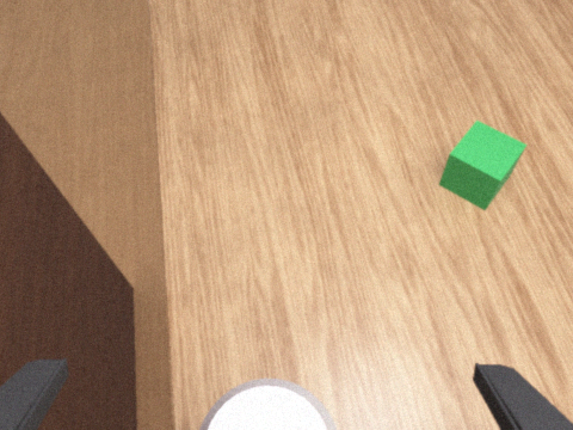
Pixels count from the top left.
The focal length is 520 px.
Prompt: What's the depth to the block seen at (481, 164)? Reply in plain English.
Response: It's roughly 14 inches from the lens.

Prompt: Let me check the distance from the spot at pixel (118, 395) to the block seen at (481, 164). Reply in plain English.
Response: roughly 37 inches

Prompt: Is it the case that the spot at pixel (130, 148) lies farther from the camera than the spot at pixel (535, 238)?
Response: yes

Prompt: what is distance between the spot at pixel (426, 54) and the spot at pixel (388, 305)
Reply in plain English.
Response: roughly 10 inches

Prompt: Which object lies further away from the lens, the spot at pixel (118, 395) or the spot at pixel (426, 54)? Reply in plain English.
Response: It would be the spot at pixel (118, 395).

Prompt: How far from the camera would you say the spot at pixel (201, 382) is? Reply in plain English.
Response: Around 13 inches.

